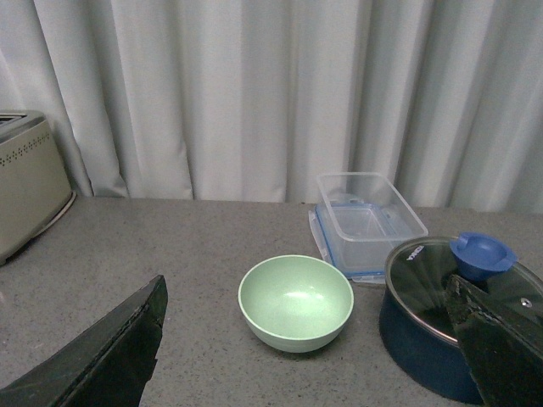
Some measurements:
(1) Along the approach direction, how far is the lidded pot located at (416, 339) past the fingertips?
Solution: 151 millimeters
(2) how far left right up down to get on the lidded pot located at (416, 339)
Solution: 137 millimeters right; 216 millimeters down
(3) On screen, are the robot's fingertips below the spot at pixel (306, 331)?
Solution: no
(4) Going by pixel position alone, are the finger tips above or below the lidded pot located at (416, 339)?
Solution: above
